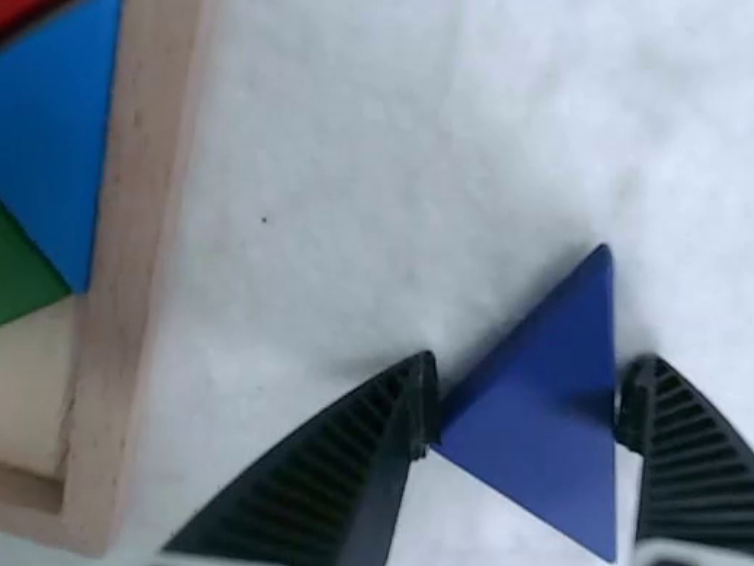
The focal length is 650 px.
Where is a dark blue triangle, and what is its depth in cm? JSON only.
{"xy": [548, 432], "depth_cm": 11.4}
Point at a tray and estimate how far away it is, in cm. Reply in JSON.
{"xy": [149, 294], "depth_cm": 10.2}
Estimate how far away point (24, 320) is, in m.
0.111
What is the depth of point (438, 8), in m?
0.089
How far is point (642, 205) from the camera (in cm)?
10.1
